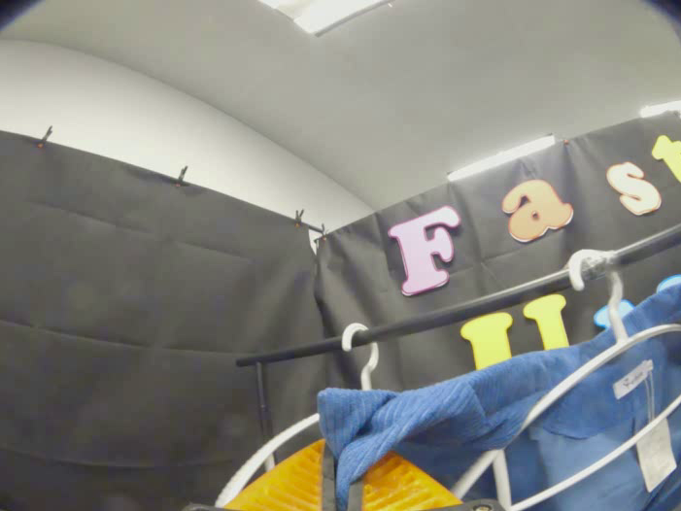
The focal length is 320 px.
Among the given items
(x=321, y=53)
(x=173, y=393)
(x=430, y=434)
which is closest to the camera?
(x=430, y=434)

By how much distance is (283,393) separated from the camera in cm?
82.7

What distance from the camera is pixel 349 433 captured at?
0.108 metres

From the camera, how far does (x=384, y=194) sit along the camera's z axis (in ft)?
9.874

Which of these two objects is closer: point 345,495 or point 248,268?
point 345,495

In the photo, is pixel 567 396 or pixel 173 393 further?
pixel 173 393

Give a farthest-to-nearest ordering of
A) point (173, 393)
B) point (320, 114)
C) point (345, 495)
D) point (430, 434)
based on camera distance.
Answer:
point (320, 114), point (173, 393), point (430, 434), point (345, 495)

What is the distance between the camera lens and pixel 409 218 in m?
1.153

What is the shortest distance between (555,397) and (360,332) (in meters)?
0.212

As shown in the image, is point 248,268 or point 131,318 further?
point 248,268

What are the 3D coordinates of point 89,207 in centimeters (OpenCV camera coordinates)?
(-75.9, -18.4, 70.7)

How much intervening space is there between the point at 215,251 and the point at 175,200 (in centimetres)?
27.1

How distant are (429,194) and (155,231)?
999 mm

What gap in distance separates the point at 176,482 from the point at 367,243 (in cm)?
111.3

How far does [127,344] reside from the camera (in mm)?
618

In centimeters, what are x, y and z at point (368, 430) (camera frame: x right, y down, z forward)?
(1.2, 8.3, 11.1)

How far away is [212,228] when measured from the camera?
1.055 metres

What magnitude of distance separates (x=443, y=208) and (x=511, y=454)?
1046mm

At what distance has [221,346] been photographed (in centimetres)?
81.0

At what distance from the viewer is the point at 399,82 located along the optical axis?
192.7 cm

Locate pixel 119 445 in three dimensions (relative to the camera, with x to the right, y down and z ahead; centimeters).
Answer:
(-52.1, 48.7, 44.7)

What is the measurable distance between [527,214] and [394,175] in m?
2.013

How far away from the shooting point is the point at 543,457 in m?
0.115
